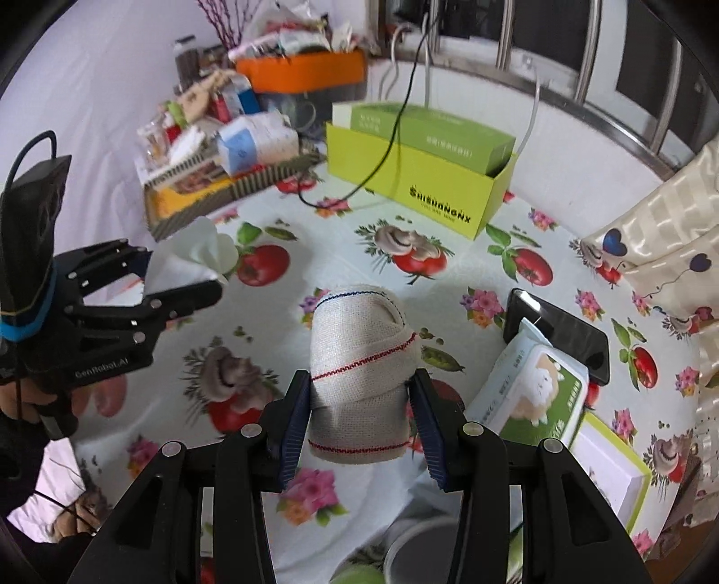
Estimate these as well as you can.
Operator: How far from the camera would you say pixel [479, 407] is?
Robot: 16.6 cm
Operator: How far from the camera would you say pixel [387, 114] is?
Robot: 29.4 cm
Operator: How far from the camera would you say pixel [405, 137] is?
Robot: 29.9 cm
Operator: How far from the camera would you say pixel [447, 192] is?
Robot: 31.6 cm
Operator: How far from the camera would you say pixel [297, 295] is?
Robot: 28.7 cm
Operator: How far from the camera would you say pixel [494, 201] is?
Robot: 33.3 cm
